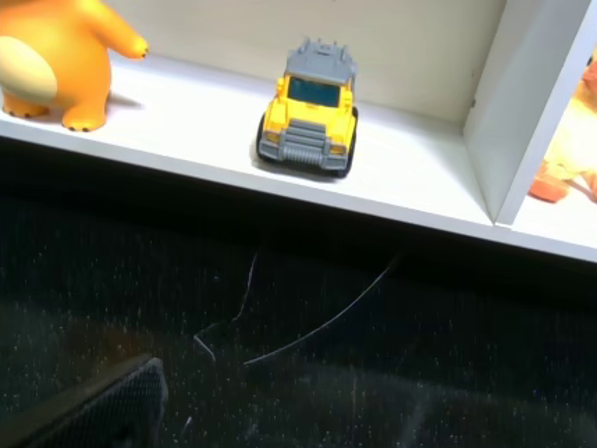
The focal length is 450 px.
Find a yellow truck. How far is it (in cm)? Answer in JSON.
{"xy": [309, 120], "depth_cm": 27.4}
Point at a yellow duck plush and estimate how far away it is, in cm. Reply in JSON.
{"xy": [578, 148], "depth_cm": 34.8}
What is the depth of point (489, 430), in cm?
27.4
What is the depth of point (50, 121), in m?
0.290
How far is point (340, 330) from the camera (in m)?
0.318
